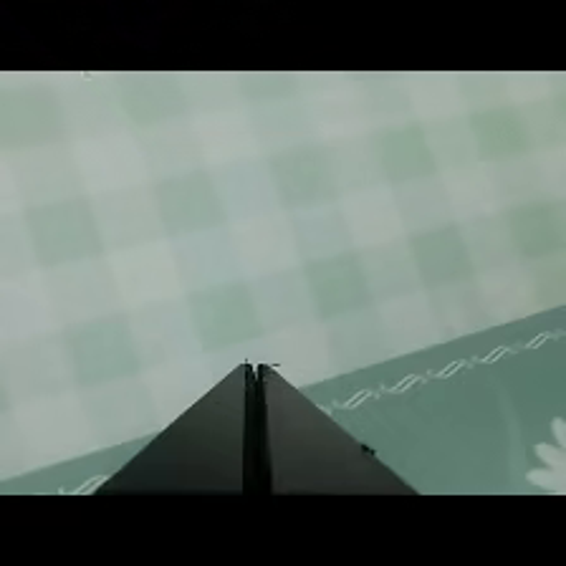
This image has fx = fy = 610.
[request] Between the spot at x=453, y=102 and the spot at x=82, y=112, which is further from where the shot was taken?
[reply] spot at x=453, y=102
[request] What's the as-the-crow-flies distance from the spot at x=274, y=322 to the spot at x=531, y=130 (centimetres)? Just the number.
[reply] 24.2
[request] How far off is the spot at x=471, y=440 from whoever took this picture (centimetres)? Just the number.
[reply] 40.4
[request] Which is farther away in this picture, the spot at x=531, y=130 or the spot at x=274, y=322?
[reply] spot at x=531, y=130
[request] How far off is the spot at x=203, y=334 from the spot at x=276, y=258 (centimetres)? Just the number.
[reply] 6.8
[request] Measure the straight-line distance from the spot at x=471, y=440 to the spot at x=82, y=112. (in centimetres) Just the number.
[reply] 32.9
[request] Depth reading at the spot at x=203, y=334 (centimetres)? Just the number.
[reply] 37.6
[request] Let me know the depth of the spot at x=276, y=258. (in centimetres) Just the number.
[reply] 39.2
